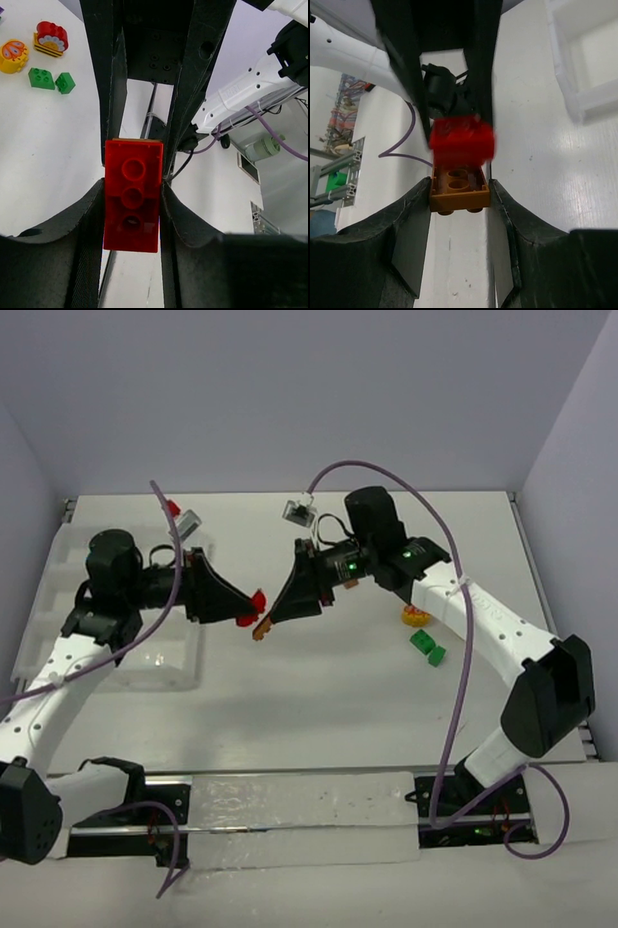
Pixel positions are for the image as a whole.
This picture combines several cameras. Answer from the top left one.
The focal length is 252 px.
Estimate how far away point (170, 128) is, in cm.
14.9
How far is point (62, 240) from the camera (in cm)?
6.9
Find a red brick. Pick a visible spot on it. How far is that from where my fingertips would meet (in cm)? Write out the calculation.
Where the fingertips would meet: pixel (133, 185), depth: about 14.9 cm
Red brick: pixel (133, 195), depth: about 13.6 cm
Forward = object depth - fingertip depth = 13.6 - 14.9 = -1.3 cm
Right of the fingertips: about 0.0 cm
Down from the fingertips: about 0.4 cm
Distance = sqrt(forward^2 + right^2 + down^2) = sqrt((-1.3)^2 + 0.0^2 + 0.4^2) = 1.4 cm
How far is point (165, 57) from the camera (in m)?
0.174
